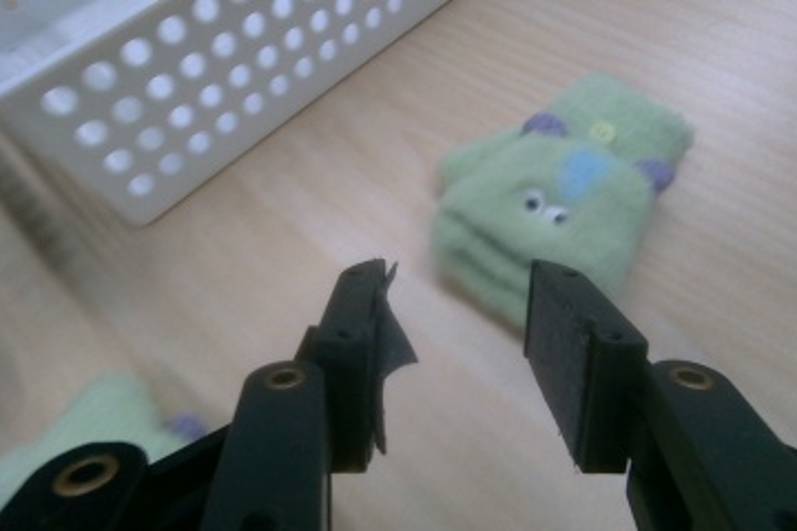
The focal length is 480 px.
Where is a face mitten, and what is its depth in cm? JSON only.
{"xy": [559, 200], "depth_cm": 17.8}
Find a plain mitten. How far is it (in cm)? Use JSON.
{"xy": [100, 428], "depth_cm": 15.9}
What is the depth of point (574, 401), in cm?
7.5
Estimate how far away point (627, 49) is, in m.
0.245
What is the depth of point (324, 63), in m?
0.233
